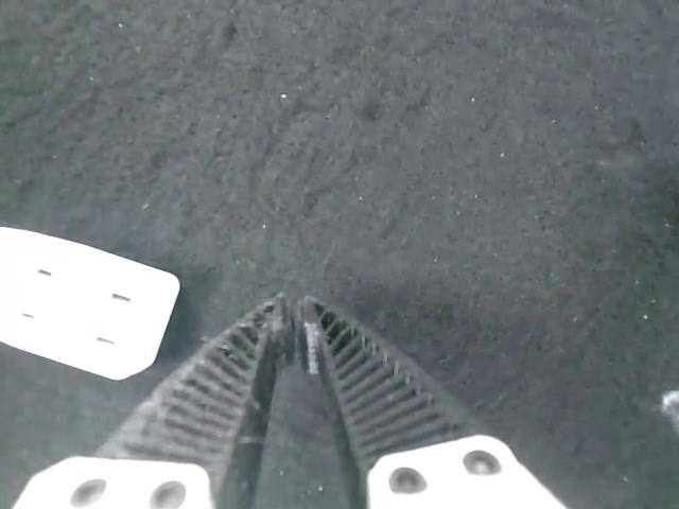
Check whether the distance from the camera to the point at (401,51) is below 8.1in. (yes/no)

yes

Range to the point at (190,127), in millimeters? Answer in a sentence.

In camera coordinates, the point at (190,127) has a depth of 147mm.

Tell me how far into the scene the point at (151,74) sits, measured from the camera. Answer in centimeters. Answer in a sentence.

The distance from the camera to the point at (151,74) is 14.8cm.

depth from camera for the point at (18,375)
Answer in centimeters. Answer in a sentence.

In this image, the depth of the point at (18,375) is roughly 14.2cm.

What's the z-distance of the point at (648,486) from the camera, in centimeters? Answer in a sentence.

The range from the camera to the point at (648,486) is 14.3cm.

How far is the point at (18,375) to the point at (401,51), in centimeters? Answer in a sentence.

Going straight from the point at (18,375) to the point at (401,51) covers 15.1cm.

